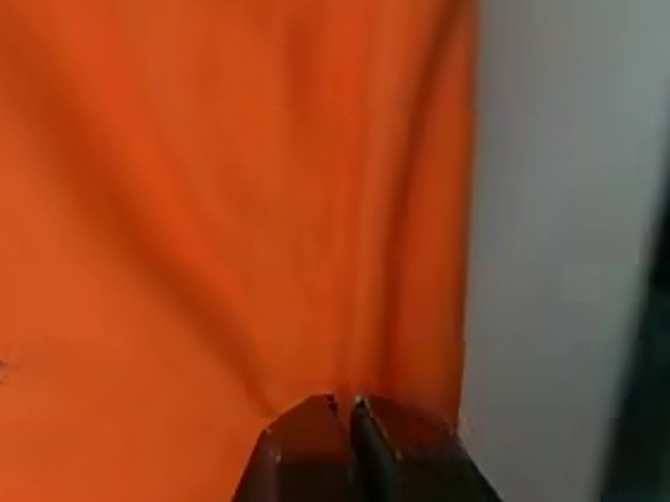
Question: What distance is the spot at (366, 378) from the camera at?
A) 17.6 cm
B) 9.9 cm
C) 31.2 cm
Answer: B)

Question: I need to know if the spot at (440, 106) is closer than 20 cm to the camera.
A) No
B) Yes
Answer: B)

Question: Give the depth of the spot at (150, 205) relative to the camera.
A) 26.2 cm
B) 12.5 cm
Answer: B)

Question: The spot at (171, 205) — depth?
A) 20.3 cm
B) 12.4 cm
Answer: B)

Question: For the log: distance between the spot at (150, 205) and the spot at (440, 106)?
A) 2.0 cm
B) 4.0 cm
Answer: B)

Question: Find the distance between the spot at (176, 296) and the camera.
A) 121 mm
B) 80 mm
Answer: A)

